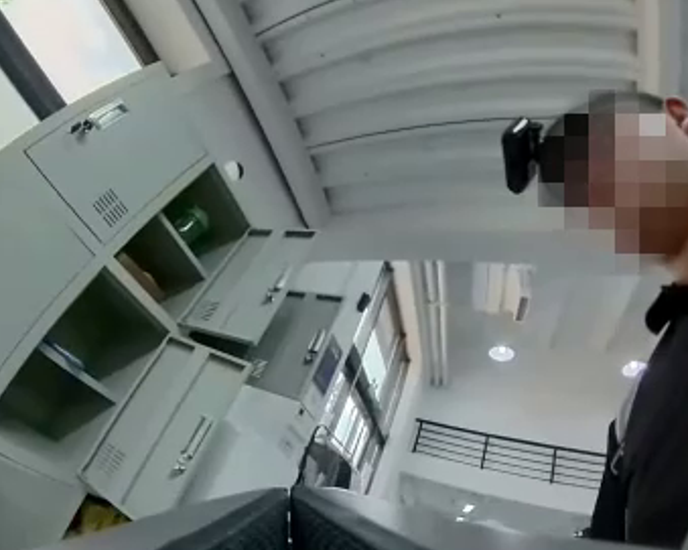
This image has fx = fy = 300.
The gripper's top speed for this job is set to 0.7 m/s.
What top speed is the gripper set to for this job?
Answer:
The gripper's top speed is set to 0.7 m/s.
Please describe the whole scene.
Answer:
The view is tilted, with grey metal lockers on the left, several of them open and a few holding items. A person in dark clothing stands at the right with a black device on their head and their face blurred out. Behind them are a white ribbed surface, windows, round ceiling lights and a black railing.
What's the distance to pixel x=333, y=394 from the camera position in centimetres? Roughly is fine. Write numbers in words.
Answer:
three hundred twenty-seven centimetres
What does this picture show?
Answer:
It shows a tilted view of grey metal lockers, some with their doors open, and a person in dark clothing at the right.
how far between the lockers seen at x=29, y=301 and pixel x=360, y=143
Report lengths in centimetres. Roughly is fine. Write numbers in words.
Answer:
one hundred eighty-five centimetres
